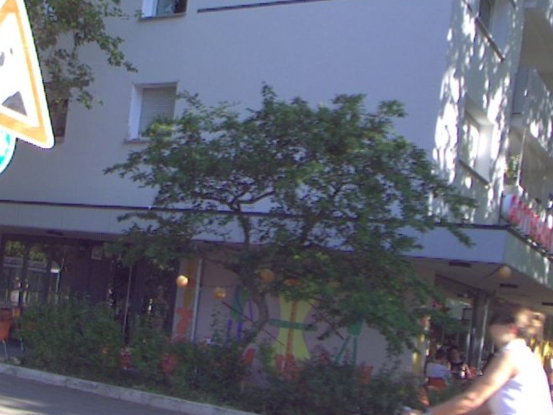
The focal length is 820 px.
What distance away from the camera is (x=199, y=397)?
10.5 m

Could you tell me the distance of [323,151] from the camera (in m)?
9.86

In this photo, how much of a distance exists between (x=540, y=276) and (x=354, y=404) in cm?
723

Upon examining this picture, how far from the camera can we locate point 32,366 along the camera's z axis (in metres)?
11.8

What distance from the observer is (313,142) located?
32.4ft

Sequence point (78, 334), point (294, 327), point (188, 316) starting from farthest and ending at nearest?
point (188, 316) > point (294, 327) > point (78, 334)

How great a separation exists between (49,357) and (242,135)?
430 centimetres

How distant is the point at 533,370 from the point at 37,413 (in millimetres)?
6331

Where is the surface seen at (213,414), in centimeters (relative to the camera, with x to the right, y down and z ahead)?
(-80, 250, 1010)

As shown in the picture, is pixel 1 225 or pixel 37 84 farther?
pixel 1 225

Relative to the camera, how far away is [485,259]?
13.1m

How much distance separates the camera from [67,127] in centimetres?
2003

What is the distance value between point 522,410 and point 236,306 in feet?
43.0

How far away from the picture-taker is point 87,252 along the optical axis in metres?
19.4

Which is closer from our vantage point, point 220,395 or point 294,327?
point 220,395

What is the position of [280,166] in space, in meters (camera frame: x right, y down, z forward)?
(0.02, -0.47, 10.26)

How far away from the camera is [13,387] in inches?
424

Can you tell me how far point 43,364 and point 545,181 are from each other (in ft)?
57.0

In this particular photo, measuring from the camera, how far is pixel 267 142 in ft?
33.3

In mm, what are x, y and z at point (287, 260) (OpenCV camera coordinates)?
(137, 690, 11109)

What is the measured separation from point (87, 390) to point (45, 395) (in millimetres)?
852

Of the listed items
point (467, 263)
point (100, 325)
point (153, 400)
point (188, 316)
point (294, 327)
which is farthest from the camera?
point (188, 316)

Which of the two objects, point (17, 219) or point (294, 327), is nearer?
point (294, 327)
